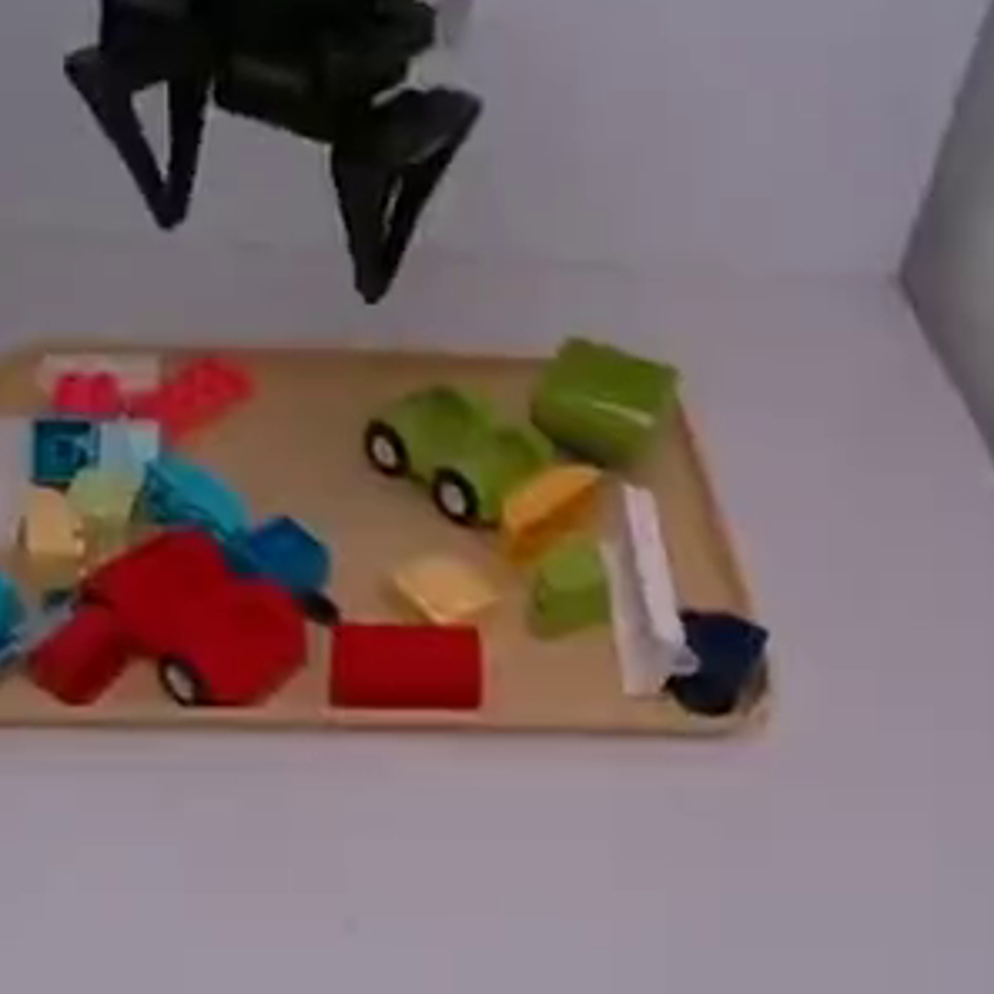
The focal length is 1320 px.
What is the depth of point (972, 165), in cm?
82.3
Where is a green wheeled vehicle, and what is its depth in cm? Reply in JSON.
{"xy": [440, 436], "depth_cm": 66.3}
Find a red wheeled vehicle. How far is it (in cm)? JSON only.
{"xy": [222, 634], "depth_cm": 55.0}
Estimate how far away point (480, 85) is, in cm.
78.4
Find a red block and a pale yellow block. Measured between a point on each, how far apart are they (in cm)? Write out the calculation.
Red block: at (386, 667), depth ≈ 55.1 cm
Pale yellow block: at (440, 587), depth ≈ 59.3 cm
Gap across the image ≈ 4.0 cm
Depth gap = 59.3 − 55.1 = 4.2 cm
Straight-line distance = √(gap across the image² + depth gap²) = √(4.0² + 4.2²) = 5.8 cm
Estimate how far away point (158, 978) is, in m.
0.465
